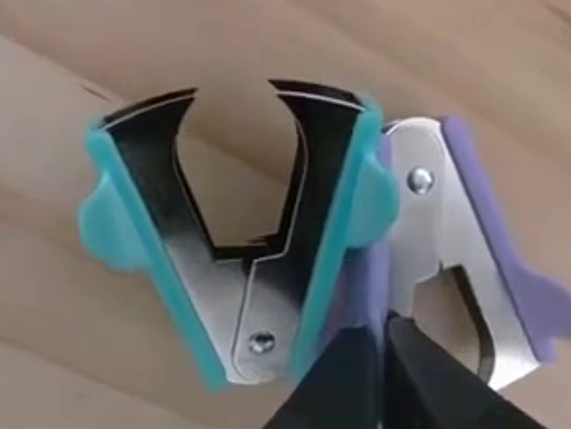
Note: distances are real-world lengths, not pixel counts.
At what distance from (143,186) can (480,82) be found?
6.5cm

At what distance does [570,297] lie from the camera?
0.128 meters

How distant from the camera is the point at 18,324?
0.119 metres

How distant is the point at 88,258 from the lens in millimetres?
118

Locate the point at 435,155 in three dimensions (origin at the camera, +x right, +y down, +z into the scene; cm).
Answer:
(2.8, -1.1, 11.5)

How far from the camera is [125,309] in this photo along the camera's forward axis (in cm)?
12.1

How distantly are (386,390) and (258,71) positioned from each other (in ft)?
0.200

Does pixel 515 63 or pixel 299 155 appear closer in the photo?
pixel 299 155

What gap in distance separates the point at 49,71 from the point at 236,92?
32 mm

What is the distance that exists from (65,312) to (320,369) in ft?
0.195

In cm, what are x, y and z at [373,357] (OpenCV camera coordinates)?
(1.2, 2.0, 8.8)

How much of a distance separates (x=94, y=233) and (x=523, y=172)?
3.18 inches

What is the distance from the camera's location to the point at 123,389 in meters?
0.124

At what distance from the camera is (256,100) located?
0.115 m

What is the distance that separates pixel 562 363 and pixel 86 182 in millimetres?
104

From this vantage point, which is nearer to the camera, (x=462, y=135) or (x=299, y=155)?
(x=299, y=155)

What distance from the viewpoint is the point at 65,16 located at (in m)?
0.110

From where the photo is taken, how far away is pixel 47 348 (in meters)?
0.120

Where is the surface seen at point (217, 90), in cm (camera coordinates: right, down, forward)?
(-1.2, -2.2, 11.4)

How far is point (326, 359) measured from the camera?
86 millimetres

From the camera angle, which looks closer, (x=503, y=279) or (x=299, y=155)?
(x=299, y=155)
